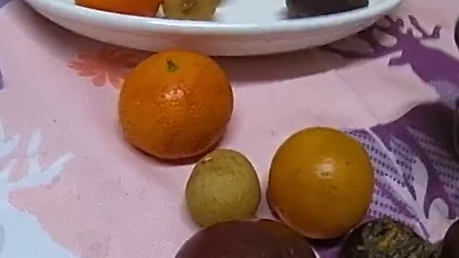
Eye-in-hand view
> Is the tan round longan to the right of the smooth yellow-orange citrus or to the left of it, in the image?
left
> Which way across the photo must the large orange tangerine be dragged so that it reaches the smooth yellow-orange citrus? Answer right or left.
right
> If the large orange tangerine were slid to the tan round longan, which way would it move in the image, down or up?
down
> I'm curious, is the large orange tangerine narrower than 4 in?
yes
> Image-space vertical direction needed to move the smooth yellow-orange citrus onto the large orange tangerine: up or down?
up
